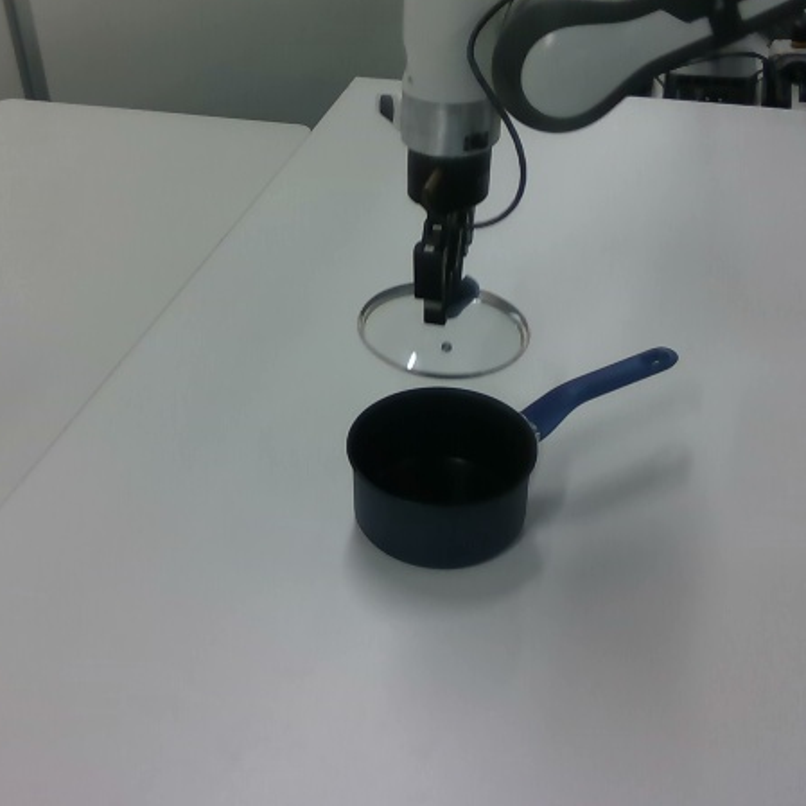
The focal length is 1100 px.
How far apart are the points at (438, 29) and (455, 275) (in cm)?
27.1
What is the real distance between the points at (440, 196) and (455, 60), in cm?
12.4
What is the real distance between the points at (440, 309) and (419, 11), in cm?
27.6
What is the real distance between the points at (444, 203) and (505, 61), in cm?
17.4
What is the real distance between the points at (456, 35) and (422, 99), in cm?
6.2
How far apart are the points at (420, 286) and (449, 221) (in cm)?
6.3
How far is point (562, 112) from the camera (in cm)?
80.8
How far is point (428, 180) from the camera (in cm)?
95.8
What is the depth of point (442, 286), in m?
0.987
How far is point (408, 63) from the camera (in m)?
0.920
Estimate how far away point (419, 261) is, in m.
0.971
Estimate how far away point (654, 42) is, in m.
0.780
